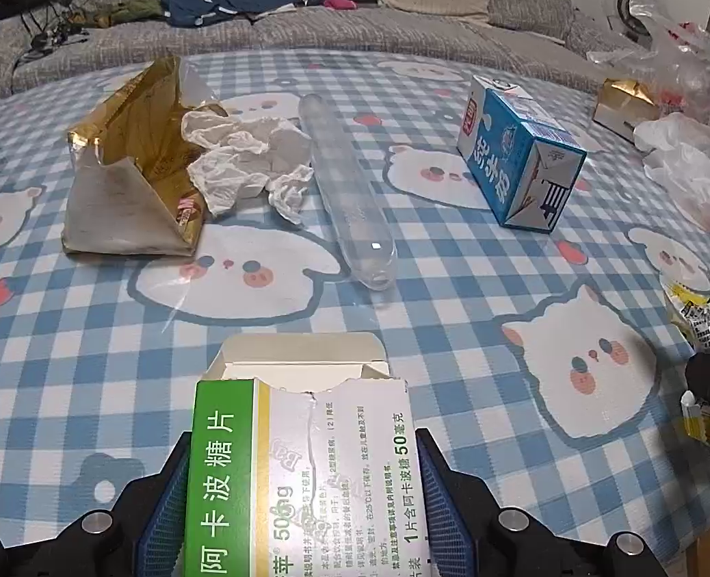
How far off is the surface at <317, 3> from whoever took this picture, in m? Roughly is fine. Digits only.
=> 1.05
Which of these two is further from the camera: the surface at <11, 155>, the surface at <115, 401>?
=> surface at <11, 155>
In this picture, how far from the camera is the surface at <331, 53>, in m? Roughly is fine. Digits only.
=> 0.49
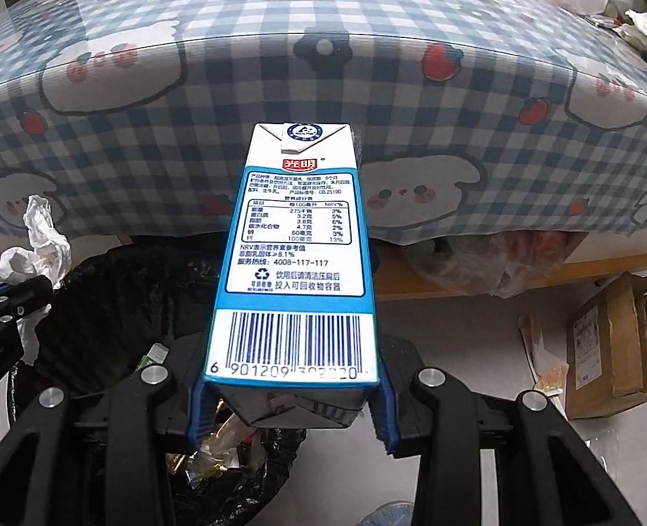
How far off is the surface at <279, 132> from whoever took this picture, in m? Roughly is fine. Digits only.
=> 0.14
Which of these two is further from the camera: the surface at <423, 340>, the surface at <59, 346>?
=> surface at <423, 340>
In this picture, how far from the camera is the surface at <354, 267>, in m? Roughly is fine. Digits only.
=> 0.10
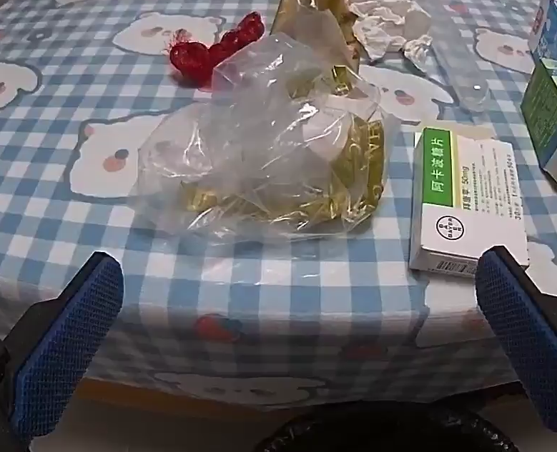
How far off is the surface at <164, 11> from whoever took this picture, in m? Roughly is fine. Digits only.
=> 0.39
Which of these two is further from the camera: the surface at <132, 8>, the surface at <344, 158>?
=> surface at <132, 8>
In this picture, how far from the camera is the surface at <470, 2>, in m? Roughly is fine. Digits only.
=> 0.43
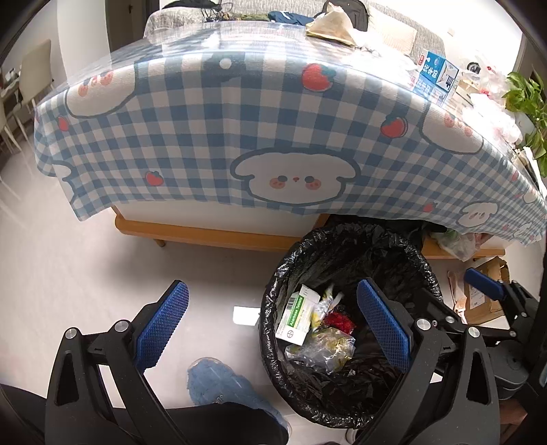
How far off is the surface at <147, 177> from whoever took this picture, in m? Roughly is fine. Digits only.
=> 0.21
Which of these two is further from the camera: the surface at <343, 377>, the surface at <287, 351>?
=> surface at <287, 351>
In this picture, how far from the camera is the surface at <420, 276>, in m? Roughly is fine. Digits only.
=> 0.27
